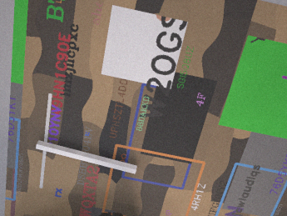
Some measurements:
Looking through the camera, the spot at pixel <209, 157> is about 19.2 centimetres away.
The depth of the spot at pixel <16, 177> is 19.5 centimetres.
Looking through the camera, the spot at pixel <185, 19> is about 16.3 centimetres away.
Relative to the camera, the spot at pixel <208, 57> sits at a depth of 17.0 centimetres.
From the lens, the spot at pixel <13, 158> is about 19.0 centimetres away.
